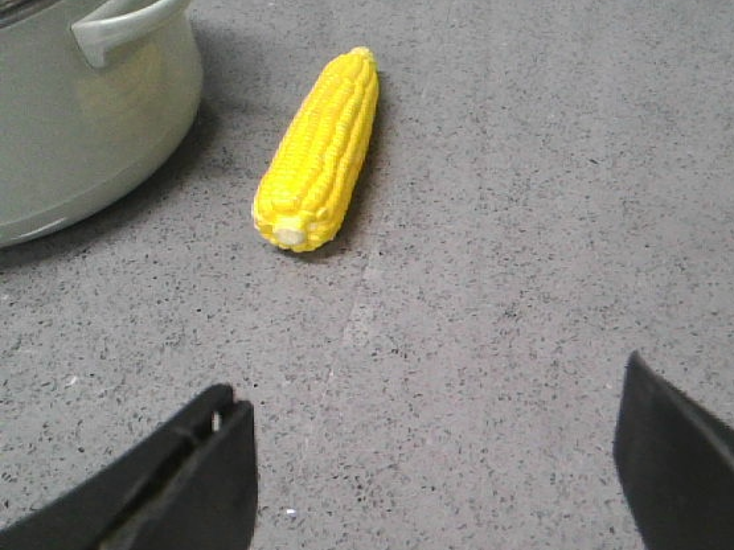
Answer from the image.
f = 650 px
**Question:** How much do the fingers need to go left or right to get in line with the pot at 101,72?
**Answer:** 16.8 cm left

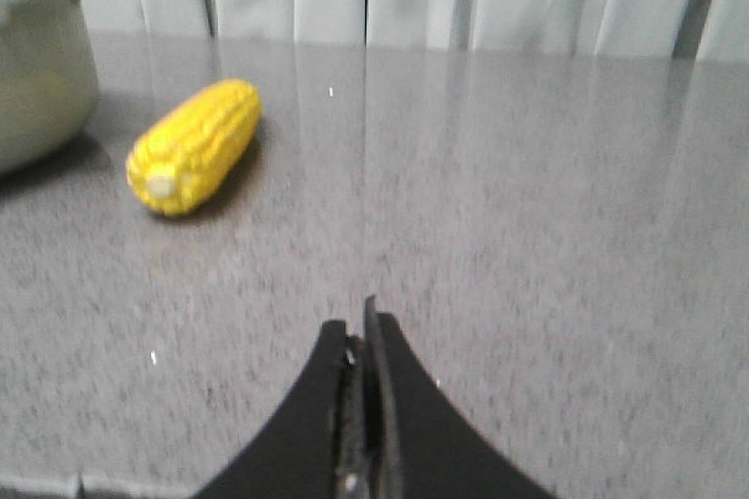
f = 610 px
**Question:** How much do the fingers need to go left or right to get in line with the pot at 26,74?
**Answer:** 19.6 cm left

